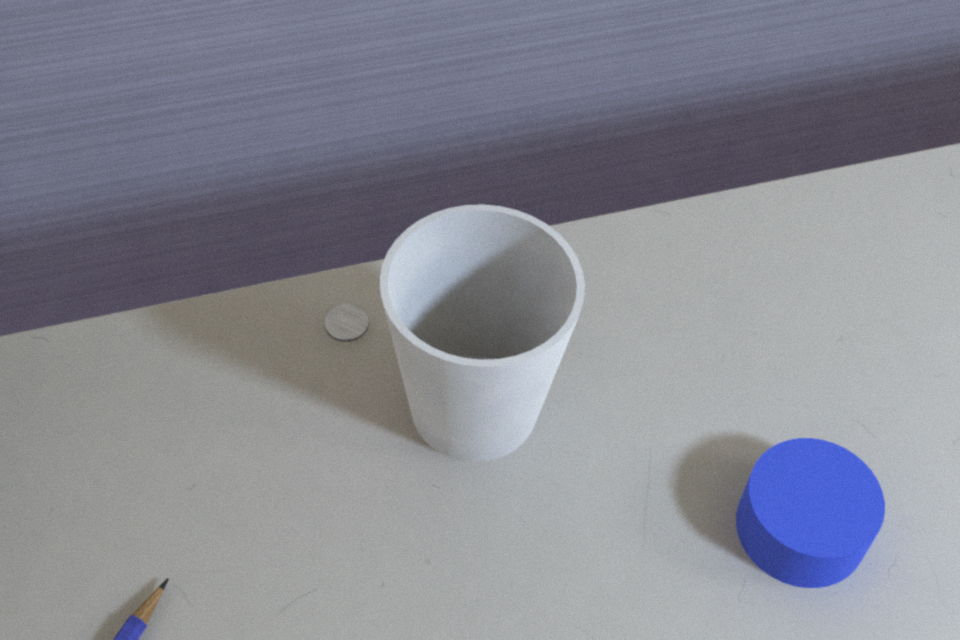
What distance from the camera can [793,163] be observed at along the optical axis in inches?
48.06

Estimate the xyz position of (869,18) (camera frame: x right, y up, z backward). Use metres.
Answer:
(0.318, 0.246, -1.093)

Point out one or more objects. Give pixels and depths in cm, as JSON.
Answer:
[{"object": "cup", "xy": [480, 312], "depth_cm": 56.2}, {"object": "cylinder", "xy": [809, 512], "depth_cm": 51.6}]

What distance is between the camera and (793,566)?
51.5 cm

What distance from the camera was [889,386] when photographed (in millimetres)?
585

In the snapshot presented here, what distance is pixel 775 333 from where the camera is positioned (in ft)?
1.968

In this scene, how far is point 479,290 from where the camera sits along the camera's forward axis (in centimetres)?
55.3

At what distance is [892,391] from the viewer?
1.915ft

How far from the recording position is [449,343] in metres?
0.572

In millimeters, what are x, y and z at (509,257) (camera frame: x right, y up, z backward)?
(12, 25, -537)

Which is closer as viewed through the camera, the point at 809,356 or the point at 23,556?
the point at 23,556

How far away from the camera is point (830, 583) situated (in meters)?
0.525

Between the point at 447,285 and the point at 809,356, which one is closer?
the point at 447,285

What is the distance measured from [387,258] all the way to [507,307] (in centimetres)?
7.1

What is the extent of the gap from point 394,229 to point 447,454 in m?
0.596

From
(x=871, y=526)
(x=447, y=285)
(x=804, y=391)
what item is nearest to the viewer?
(x=871, y=526)

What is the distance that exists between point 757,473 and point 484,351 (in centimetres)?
12.8

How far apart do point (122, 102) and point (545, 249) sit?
1.687ft
